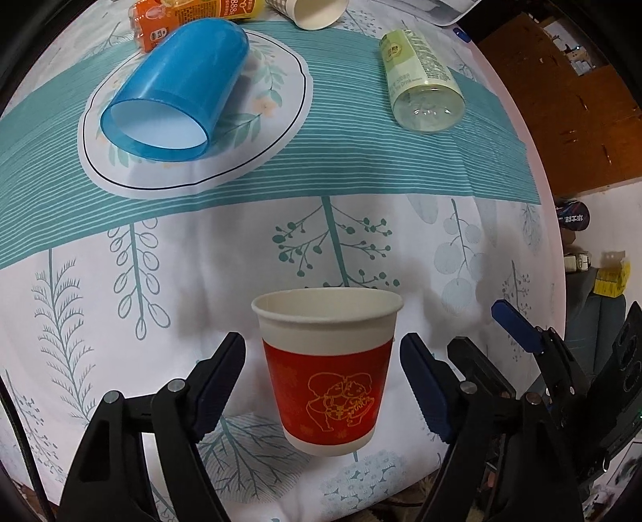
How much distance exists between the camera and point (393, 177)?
7.02 inches

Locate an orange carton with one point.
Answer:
(188, 17)

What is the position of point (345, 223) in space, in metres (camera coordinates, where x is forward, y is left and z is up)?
(0.161, -0.017, 0.033)

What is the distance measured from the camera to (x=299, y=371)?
8.9 centimetres

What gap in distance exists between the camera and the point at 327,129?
163 mm

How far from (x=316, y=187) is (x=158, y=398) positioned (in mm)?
147

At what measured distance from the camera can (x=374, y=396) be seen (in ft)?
0.322

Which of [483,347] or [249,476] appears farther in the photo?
[483,347]

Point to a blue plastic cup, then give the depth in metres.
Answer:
(176, 86), 0.078 metres

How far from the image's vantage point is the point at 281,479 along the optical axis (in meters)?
0.133

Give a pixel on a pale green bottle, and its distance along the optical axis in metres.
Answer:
(421,80), 0.131 metres

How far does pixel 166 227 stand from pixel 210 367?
90 millimetres

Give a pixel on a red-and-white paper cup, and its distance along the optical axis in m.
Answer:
(327,371), 0.087 m

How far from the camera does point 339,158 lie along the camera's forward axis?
0.539ft

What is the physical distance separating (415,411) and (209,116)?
249 mm

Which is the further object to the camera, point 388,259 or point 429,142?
point 429,142

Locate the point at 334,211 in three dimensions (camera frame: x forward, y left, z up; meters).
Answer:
(0.160, -0.010, 0.041)

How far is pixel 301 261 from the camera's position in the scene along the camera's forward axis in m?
0.150

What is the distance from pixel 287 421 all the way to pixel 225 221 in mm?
114

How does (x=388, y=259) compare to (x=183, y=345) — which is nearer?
(x=183, y=345)

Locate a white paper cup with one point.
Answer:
[313,12]

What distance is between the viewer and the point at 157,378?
116 mm
